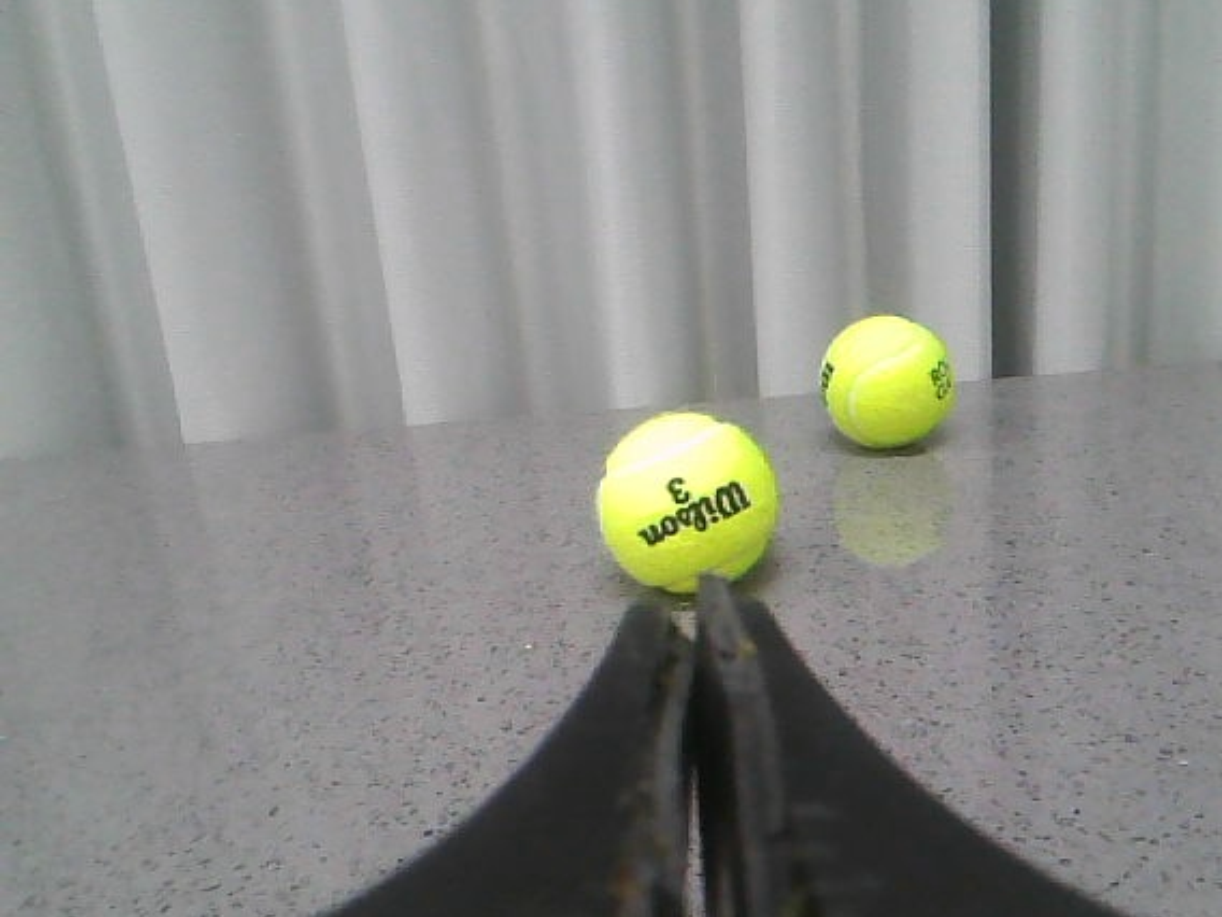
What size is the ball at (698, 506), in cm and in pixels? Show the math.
True size ≈ 6.6 cm
Edge pixels: (603, 477), (774, 530)
Apparent size = √((774 - 603)² + (530 - 477)²) = 179 px
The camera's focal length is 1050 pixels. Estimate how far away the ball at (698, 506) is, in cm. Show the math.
Depth = focal length · true size / apparent size = 1050 · 6.6 / 179 = 38.7 cm
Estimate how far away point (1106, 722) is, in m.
0.298
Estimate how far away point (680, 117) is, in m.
0.648
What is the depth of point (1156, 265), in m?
0.682
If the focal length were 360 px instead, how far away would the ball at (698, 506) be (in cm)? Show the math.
Depth = focal length · true size / apparent size = 360 · 6.6 / 179 = 13.3 cm
